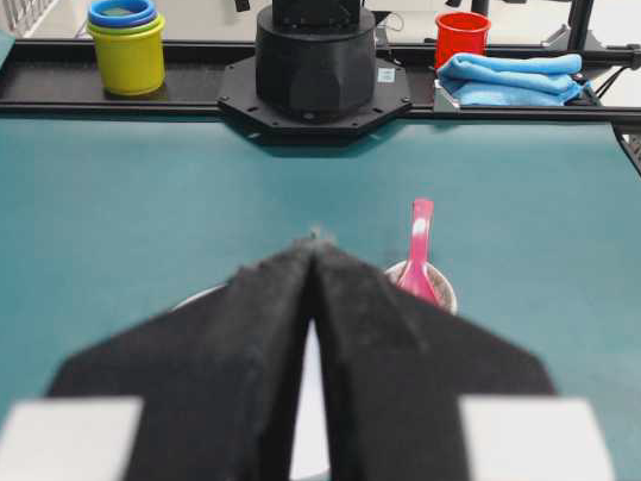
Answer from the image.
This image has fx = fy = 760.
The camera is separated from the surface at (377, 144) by 30 inches.
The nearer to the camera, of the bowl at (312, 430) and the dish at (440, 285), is the bowl.
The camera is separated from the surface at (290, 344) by 4 inches.
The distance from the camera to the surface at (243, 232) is 25 inches.
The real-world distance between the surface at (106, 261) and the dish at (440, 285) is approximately 10 inches.
